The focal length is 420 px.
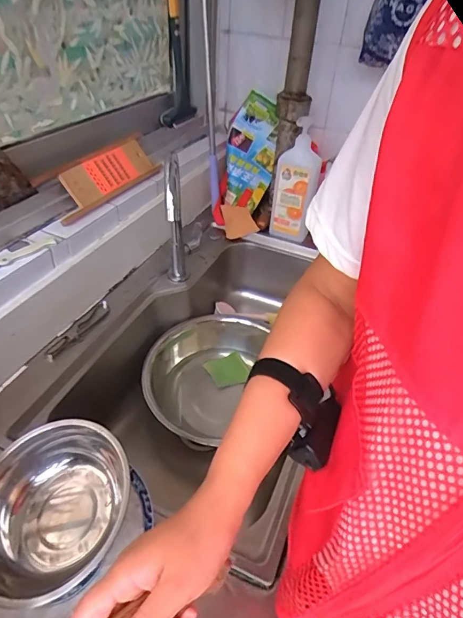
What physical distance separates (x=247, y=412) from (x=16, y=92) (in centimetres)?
70.1

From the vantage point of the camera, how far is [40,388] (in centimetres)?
70.3

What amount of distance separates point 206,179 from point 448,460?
1031mm

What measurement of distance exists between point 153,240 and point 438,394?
2.730ft

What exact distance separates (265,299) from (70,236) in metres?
0.556

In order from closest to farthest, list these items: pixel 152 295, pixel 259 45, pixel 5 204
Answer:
1. pixel 5 204
2. pixel 152 295
3. pixel 259 45

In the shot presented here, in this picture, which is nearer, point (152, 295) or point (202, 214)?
point (152, 295)

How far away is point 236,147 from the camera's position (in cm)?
114.9

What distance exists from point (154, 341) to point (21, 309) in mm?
327

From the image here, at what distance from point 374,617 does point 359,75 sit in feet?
3.899

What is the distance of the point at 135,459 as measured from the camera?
854mm

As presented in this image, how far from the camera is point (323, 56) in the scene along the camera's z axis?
1000 millimetres

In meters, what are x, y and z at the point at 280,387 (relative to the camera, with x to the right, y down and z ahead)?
(0.044, 0.071, 0.387)

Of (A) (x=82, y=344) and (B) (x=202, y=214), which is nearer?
(A) (x=82, y=344)

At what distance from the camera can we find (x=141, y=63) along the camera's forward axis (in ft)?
3.291

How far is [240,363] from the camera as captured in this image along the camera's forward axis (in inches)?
40.12

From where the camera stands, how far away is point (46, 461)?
0.523 meters

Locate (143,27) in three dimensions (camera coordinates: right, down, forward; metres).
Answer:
(-0.208, -0.666, 0.975)

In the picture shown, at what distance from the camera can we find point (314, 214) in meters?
0.386

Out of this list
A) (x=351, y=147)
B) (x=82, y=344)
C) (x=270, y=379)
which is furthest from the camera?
(x=82, y=344)

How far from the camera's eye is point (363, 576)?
352 mm

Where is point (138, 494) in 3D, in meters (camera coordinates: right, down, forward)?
(-0.119, 0.237, 0.554)

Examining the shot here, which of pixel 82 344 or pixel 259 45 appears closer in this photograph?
pixel 82 344
